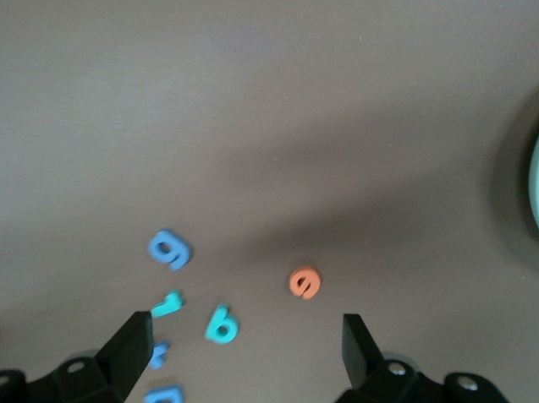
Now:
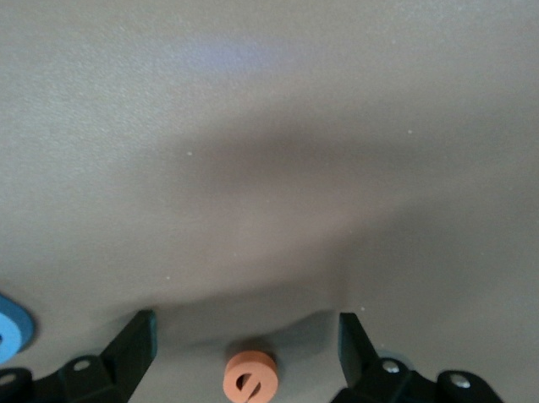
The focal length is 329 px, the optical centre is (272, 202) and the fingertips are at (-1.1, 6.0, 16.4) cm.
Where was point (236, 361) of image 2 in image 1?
[297, 271]
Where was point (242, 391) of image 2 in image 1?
[300, 287]
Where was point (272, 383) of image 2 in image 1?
[316, 283]
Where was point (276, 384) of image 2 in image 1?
[319, 284]
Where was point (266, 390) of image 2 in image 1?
[313, 287]
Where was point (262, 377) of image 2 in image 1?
[311, 279]
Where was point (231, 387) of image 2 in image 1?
[294, 285]
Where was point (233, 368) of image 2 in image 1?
[296, 274]
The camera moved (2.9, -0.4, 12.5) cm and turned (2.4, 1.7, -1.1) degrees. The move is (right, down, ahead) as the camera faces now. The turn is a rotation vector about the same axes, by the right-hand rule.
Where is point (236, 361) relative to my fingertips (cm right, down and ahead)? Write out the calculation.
Same point in image 1: (297, 271)
Lens distortion: small
Without the rotation = (297, 271) rotated by (-2.4, -1.7, 1.1) degrees = (286, 286)
Disparity in y = 286 - 361 = -75 px
Pixels from centre = 286 - 202 = 84 px
Depth = (focal length × move down - pixels from centre × move ahead) / disparity = (329 × (-0.4) - 84 × 12.5) / (-75) = (-131.6 - 1050) / (-75) = -1181.6 / (-75) = 15.8 cm
Right of the camera = (x - centre x) × depth / focal length = (236 - 272) × 15.8 / 329 = -1.7 cm
Down from the camera = (y - centre y) × depth / focal length = (361 - 202) × 15.8 / 329 = 7.6 cm
From the fingertips = (right, down, depth) - fingertips = (-1.7, 7.6, 15.8) - (-1.1, 6.0, 16.4) = (-0.6, 1.6, -0.6) cm
Between the fingers? maybe
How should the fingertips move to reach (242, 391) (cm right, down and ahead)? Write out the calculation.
Same point in image 1: (300, 287)
Lens distortion: small
Without the rotation = (300, 287) rotated by (-2.4, -1.7, 1.1) degrees = (289, 302)
Disparity in y = 302 - 391 = -89 px
Pixels from centre = 302 - 202 = 100 px
Depth = (focal length × move down - pixels from centre × move ahead) / disparity = (329 × (-0.4) - 100 × 12.5) / (-89) = (-131.6 - 1250) / (-89) = -1381.6 / (-89) = 15.5 cm
Right of the camera = (x - centre x) × depth / focal length = (242 - 272) × 15.5 / 329 = -1.4 cm
Down from the camera = (y - centre y) × depth / focal length = (391 - 202) × 15.5 / 329 = 8.9 cm
From the fingertips = (right, down, depth) - fingertips = (-1.4, 8.9, 15.5) - (-1.1, 6.0, 16.4) = (-0.3, 2.9, -0.9) cm
Between the fingers? no
